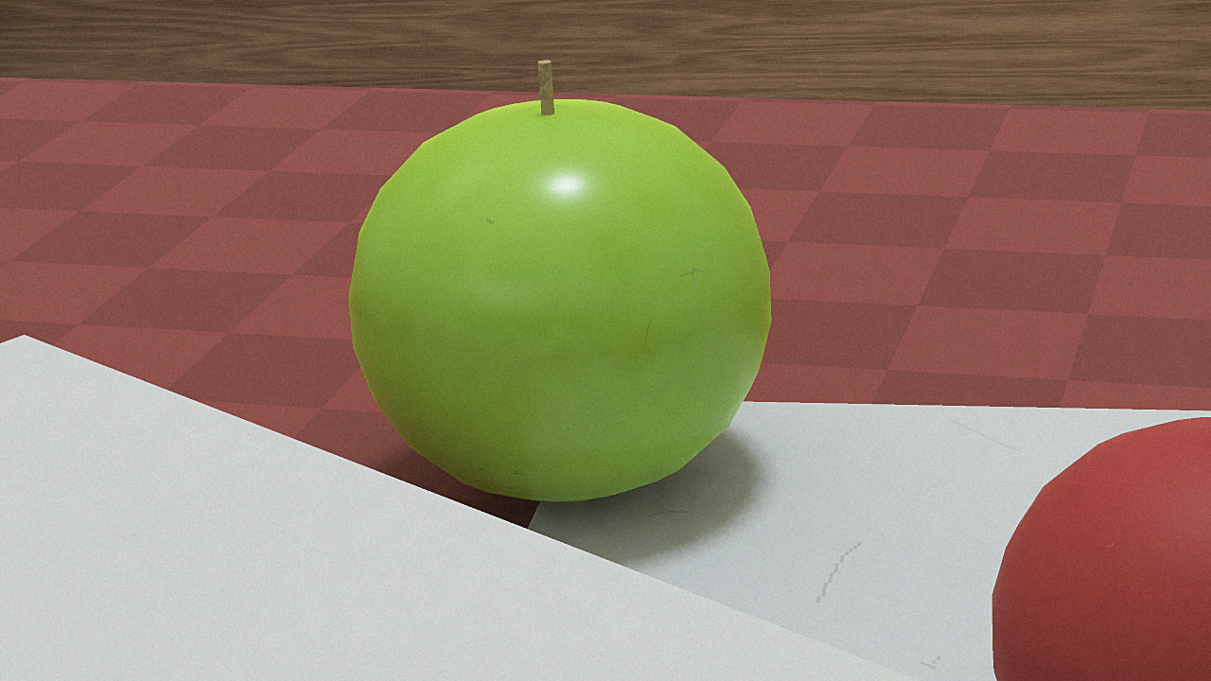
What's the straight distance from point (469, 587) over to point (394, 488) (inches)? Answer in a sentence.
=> The real-world distance between point (469, 587) and point (394, 488) is approximately 1.4 inches.
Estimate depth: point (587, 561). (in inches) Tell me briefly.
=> By my estimate, point (587, 561) is 14.4 inches from the camera.
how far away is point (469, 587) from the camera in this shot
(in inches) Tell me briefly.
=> The z-distance from the camera to point (469, 587) is 14.2 inches.
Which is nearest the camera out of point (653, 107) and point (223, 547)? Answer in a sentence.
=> Out of point (653, 107) and point (223, 547), closest to the camera is point (223, 547).
